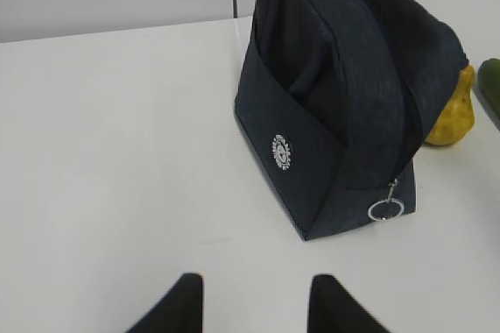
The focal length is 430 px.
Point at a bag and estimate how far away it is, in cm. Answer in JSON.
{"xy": [344, 106], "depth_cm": 27.7}
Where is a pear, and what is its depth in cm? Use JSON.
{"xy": [454, 115], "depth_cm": 40.2}
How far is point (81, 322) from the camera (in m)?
0.32
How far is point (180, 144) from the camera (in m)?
0.45
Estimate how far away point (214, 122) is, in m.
0.47
